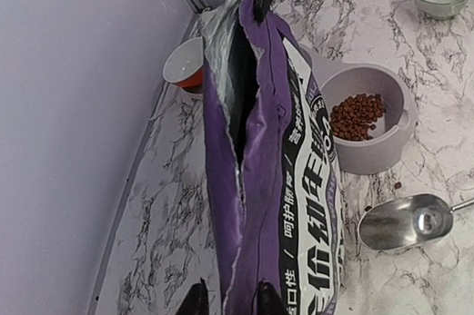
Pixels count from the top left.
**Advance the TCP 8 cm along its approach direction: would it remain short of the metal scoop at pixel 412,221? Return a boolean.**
True

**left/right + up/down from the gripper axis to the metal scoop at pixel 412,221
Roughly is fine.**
Right: 0.20 m, down: 0.12 m.

